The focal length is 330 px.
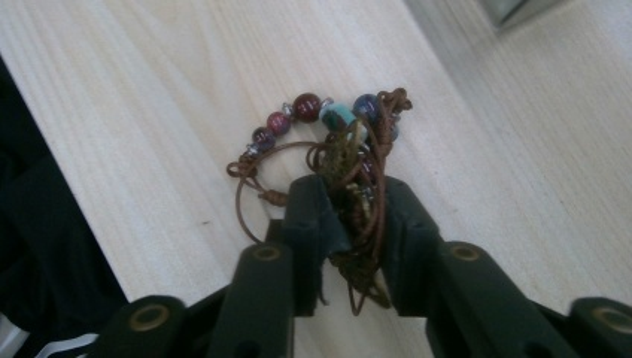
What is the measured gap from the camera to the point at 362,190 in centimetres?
8.2

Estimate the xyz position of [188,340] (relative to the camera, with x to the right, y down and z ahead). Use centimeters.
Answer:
(-2.2, 2.8, 5.6)

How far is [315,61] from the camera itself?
0.115 metres

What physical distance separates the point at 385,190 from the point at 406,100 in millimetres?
43

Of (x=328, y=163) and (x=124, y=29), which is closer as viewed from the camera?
(x=328, y=163)

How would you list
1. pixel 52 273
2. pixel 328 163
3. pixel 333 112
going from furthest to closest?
pixel 52 273 > pixel 333 112 > pixel 328 163

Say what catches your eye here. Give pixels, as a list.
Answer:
- bracelet [336, 142]

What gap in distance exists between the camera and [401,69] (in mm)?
113

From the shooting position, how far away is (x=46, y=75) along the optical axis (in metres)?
0.120

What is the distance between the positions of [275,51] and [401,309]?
0.304 ft

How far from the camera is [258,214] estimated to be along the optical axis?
114 millimetres

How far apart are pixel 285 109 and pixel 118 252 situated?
0.079 m

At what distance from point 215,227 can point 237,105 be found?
0.145 ft

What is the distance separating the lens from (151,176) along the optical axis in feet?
0.382

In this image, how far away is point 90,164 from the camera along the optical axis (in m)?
0.118

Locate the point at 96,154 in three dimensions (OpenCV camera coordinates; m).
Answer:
(-0.080, -0.009, 0.118)

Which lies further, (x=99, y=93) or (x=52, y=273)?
(x=52, y=273)

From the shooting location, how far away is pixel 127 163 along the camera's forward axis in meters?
0.117
